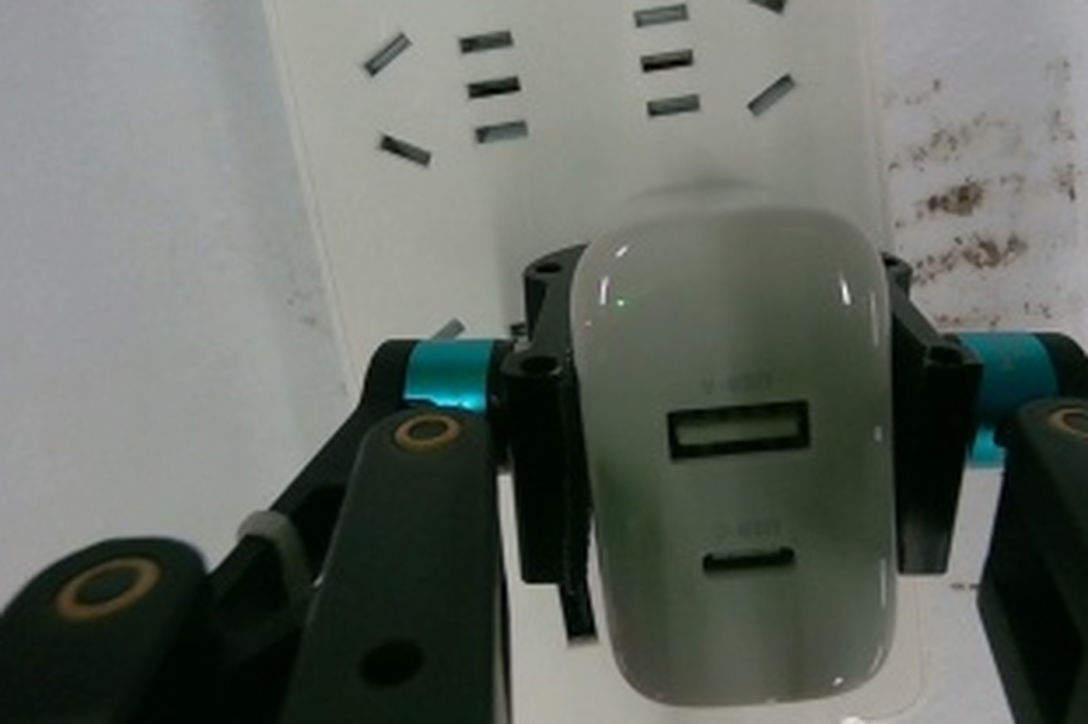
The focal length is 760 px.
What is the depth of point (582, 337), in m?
0.079
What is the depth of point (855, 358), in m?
0.078
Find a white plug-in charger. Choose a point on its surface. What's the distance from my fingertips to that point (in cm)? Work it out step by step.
Where the fingertips would meet: pixel (695, 354), depth ≈ 11.2 cm
White plug-in charger: pixel (732, 299), depth ≈ 7.7 cm
Ahead = object depth - fingertip depth = 7.7 - 11.2 = -3.5 cm
Right of the fingertips ≈ 0.1 cm
Down from the fingertips ≈ -0.8 cm
Straight-line distance = sqrt(ahead^2 + right^2 + down^2) = sqrt((-3.5)^2 + 0.1^2 + (-0.8)^2) = 3.6 cm
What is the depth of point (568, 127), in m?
0.110
